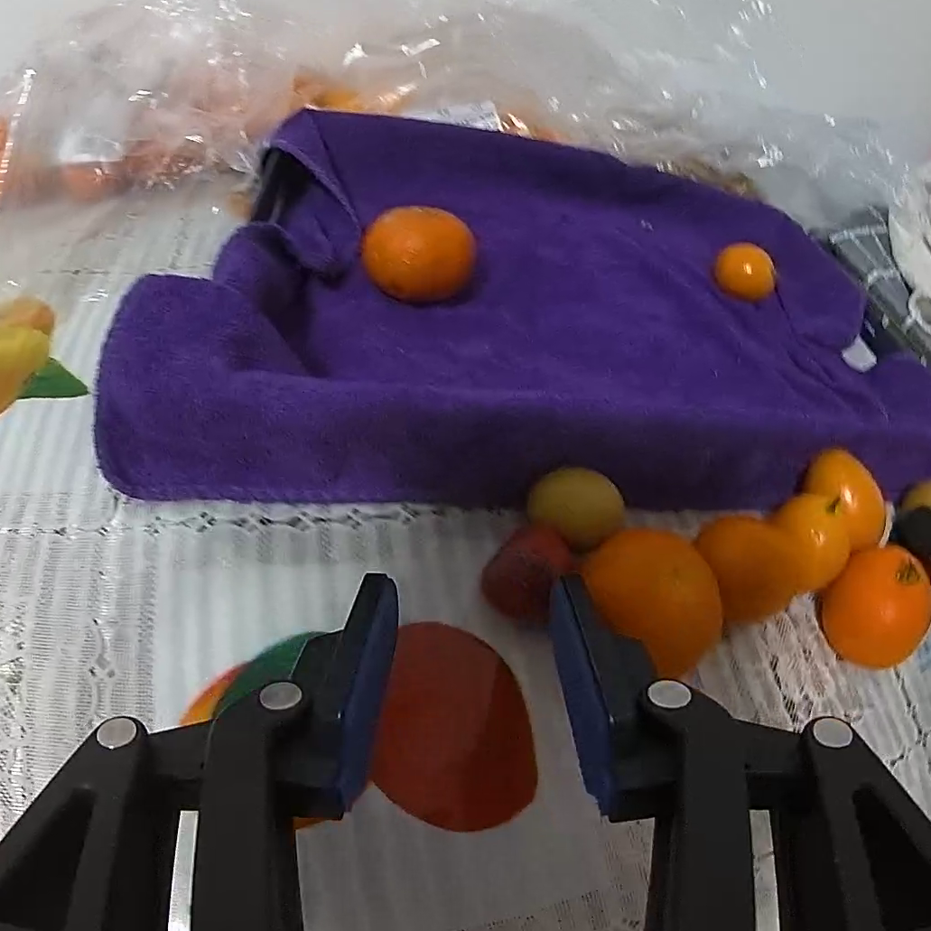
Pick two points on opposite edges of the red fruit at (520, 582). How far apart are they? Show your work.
Real size ≈ 2.4 cm
Edge pixels: (503, 615), (549, 530)
Size in the image = √((549 - 503)² + (615 - 530)²) = 97 px
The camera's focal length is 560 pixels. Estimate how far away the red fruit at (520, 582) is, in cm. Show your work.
Depth = focal length · real size / size in the image = 560 · 2.4 / 97 = 13.9 cm
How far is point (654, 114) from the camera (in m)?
0.298
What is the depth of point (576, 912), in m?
0.090
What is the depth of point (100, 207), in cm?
21.0
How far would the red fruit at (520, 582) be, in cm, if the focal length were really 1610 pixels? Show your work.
Depth = focal length · real size / size in the image = 1610 · 2.4 / 97 = 39.8 cm
